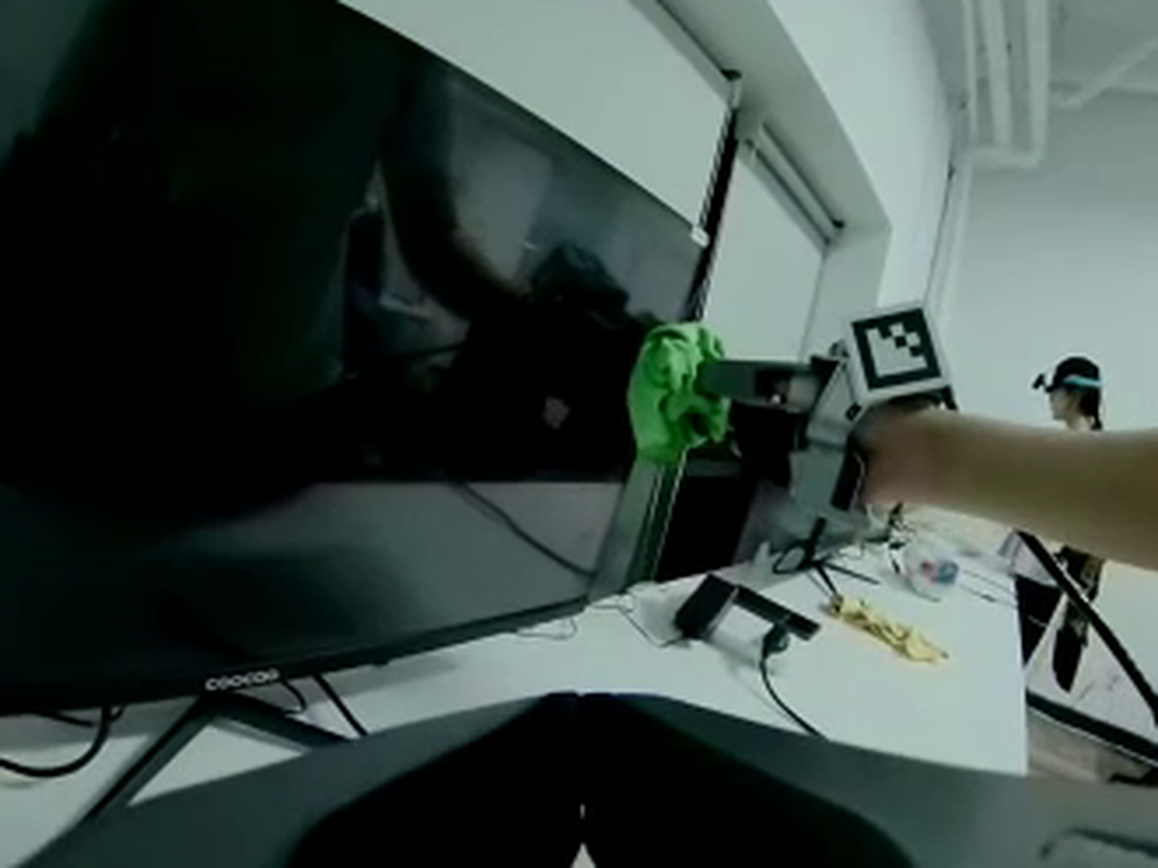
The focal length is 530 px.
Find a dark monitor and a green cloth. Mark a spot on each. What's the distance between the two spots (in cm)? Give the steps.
Dark monitor: at (110, 327), depth ≈ 17.4 cm
Green cloth: at (669, 414), depth ≈ 42.3 cm
Offset across the image ≈ 26.9 cm
Depth offset = 42.3 − 17.4 = 24.9 cm
Distance = √(offset across the image² + depth offset²) = √(26.9² + 24.9²) = 36.7 cm
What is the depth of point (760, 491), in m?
1.010
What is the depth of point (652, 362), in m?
0.415
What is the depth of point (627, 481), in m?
0.474
